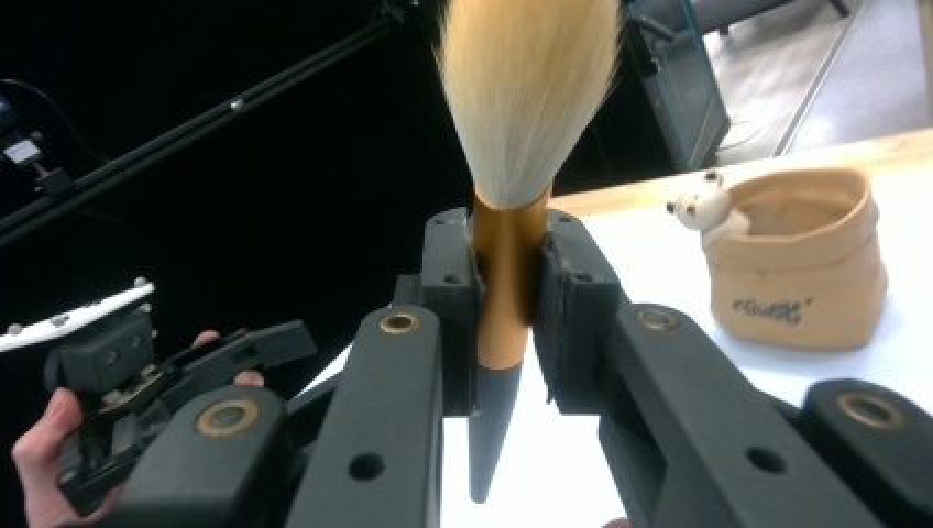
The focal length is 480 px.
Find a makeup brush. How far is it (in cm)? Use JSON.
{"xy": [527, 53], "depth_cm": 7.3}
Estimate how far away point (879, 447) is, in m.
0.05
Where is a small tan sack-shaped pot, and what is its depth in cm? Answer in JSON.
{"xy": [797, 276], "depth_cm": 22.8}
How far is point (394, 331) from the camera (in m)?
0.07
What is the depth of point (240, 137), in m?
1.14
